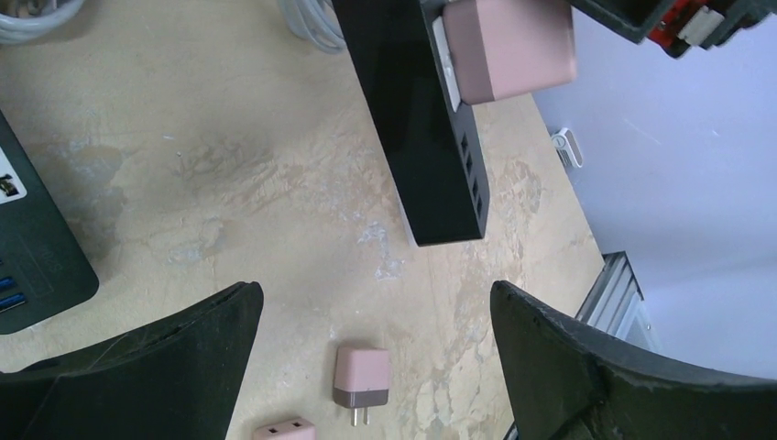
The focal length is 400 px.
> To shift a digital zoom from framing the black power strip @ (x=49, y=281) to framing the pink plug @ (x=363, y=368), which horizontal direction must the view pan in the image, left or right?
right
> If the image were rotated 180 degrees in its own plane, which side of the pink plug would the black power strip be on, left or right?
right
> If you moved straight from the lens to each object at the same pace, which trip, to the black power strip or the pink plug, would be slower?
the pink plug
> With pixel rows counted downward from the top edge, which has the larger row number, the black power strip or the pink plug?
the pink plug
